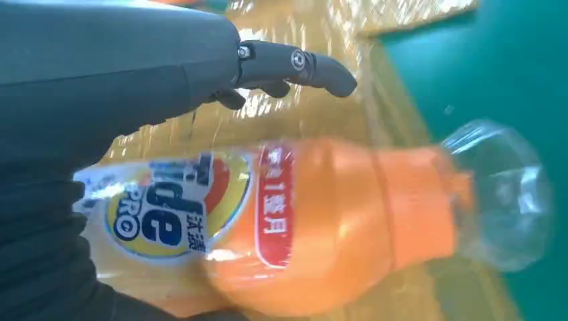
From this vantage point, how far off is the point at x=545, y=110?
Somewhere near 193 millimetres.

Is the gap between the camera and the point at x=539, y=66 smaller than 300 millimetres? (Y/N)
Y

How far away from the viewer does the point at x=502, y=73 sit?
I'd say 218 millimetres.

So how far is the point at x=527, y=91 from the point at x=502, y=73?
That's roughly 24 millimetres.

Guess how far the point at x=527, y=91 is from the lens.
204 millimetres from the camera.

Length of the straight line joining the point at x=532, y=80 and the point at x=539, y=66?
Roughly 15 millimetres.

